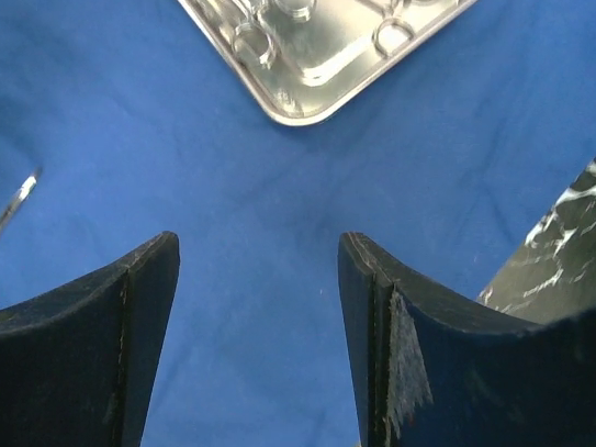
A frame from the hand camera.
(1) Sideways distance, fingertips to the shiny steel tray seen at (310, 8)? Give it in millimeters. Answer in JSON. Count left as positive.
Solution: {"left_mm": -32}
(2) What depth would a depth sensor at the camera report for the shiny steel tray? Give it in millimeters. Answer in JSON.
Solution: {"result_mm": 299}
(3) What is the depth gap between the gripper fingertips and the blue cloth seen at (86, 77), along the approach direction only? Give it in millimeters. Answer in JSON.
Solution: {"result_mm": 191}
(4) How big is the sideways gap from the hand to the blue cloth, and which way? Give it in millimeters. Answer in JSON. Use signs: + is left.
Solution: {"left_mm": 135}
